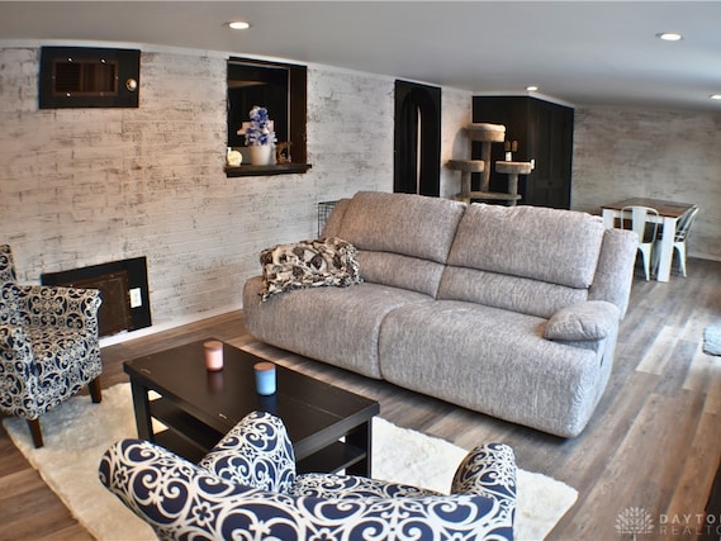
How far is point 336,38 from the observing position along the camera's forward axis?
376cm

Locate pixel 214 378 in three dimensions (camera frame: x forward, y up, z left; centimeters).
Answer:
(268, -46, 63)

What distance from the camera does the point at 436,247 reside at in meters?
3.94

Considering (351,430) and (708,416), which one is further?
(708,416)

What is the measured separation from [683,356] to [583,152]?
217 inches

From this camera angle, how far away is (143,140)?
4.28 meters

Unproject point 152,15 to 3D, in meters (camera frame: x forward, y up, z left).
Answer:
(3.02, 1.24, 1.01)

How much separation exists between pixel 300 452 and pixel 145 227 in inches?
109

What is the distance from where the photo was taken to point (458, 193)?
7824mm

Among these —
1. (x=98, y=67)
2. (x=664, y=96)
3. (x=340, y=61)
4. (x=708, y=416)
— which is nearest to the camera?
(x=708, y=416)

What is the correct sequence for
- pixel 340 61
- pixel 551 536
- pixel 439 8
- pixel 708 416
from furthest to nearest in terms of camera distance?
pixel 340 61 > pixel 708 416 > pixel 439 8 > pixel 551 536

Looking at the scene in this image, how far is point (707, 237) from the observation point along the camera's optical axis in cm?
805

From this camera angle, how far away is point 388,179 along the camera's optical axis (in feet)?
21.5

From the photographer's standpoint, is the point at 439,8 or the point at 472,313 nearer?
the point at 439,8

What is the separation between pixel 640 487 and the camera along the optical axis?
264cm

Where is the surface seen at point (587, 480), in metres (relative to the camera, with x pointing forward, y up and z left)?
(2.68, -0.90, -0.97)

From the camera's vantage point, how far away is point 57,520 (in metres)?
2.38

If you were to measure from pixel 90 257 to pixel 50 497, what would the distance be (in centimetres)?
196

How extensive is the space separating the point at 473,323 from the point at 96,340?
1967 millimetres

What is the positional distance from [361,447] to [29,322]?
197cm

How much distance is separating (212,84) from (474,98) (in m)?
4.18

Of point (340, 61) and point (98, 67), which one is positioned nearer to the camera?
point (98, 67)

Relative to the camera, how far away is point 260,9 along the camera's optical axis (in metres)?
2.90
